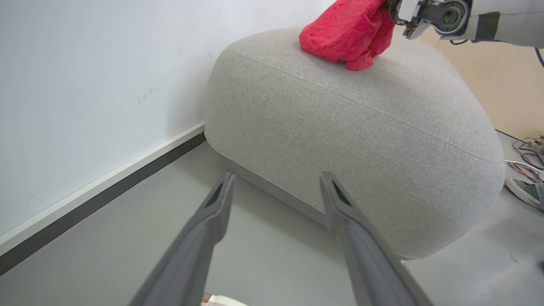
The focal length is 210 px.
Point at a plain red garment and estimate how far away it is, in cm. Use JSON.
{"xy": [348, 36], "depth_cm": 30.8}
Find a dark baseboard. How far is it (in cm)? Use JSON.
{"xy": [99, 200], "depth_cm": 42.1}
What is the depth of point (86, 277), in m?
0.339
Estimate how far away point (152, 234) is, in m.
0.420
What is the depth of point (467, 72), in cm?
116.3
